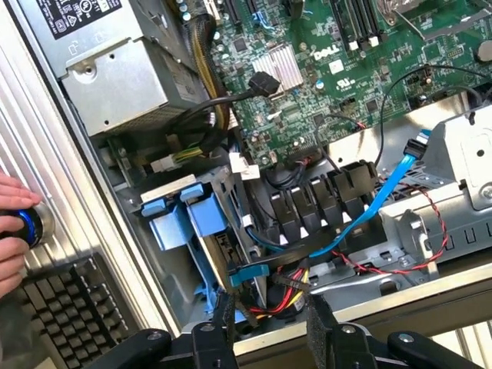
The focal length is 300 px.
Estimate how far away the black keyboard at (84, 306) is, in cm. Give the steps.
True size ≈ 12.6 cm
Edge pixels: (36, 331), (119, 289)
Size in the image = √((119 − 36)² + (331 − 289)²) = 93 px
Distance = focal length × true size ÷ size in the image = 300 × 12.6 ÷ 93 = 40.6 cm
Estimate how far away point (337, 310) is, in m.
0.223
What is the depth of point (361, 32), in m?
0.304
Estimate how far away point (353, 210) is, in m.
0.277
